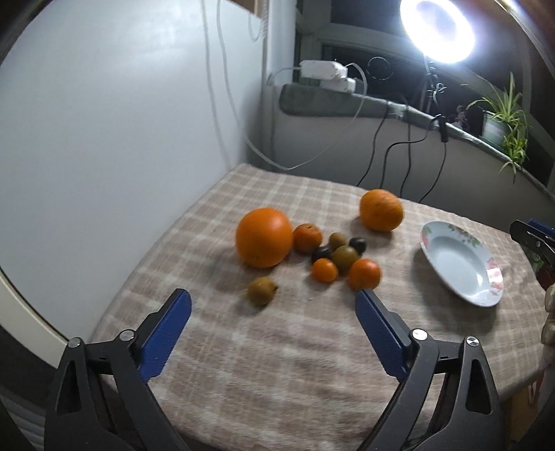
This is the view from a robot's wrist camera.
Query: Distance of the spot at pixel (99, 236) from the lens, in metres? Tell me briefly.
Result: 0.176 metres or so.
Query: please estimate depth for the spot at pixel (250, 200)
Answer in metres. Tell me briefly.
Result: Its depth is about 0.359 metres.
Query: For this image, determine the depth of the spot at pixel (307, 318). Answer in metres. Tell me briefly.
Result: Estimated at 0.191 metres.
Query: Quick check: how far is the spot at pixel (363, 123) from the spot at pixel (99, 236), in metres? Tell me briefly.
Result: Estimated: 0.564 metres.
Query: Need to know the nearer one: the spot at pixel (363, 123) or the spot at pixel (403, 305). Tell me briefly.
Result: The spot at pixel (403, 305) is closer to the camera.
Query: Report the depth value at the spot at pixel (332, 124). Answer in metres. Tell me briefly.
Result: 0.479 metres or so.
